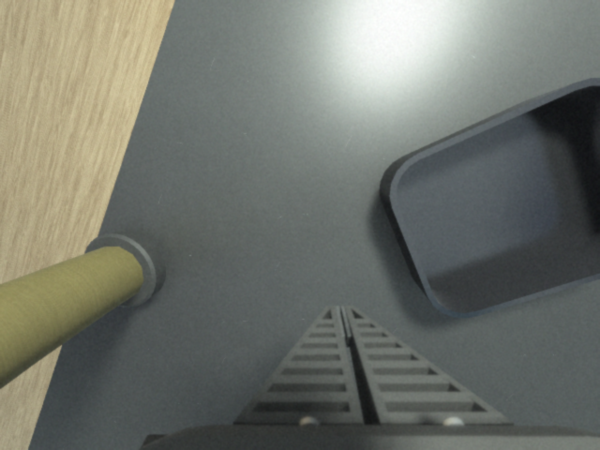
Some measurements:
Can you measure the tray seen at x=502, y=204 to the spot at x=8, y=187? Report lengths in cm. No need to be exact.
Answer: 165 cm.
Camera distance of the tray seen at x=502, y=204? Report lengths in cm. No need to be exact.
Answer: 22 cm.
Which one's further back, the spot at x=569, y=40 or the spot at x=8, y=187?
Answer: The spot at x=8, y=187.
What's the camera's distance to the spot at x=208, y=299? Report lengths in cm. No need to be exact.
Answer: 29 cm.
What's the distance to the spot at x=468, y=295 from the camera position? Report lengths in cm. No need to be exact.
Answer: 23 cm.
